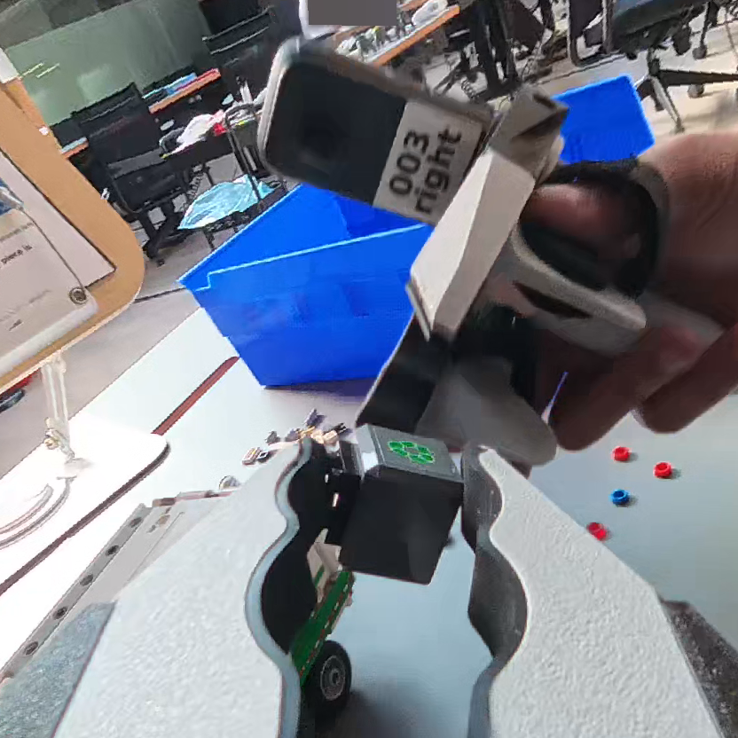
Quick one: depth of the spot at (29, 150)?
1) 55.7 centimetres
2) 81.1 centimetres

1

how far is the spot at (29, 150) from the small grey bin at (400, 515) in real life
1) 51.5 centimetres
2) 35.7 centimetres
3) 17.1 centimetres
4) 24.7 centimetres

1

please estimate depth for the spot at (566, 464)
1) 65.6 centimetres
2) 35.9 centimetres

2

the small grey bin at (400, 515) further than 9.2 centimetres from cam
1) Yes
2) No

1

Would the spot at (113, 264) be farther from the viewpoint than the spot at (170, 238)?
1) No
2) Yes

1

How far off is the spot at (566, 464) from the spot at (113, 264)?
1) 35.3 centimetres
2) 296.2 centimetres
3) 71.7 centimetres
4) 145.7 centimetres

1

